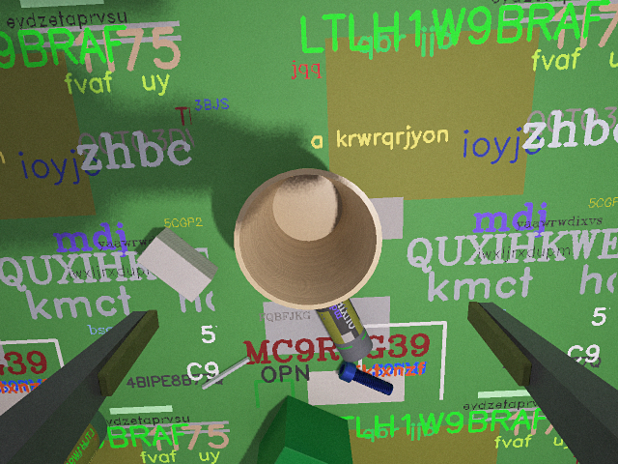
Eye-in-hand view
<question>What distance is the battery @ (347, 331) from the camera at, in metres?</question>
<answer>about 0.310m</answer>
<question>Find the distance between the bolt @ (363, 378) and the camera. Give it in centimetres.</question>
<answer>about 33.9cm</answer>
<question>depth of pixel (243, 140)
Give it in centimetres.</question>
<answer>about 29.6cm</answer>
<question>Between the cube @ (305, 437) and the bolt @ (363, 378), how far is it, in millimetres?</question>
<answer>about 62mm</answer>
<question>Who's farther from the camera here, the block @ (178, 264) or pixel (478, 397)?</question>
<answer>pixel (478, 397)</answer>
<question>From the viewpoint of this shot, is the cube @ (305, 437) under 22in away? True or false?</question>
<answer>true</answer>
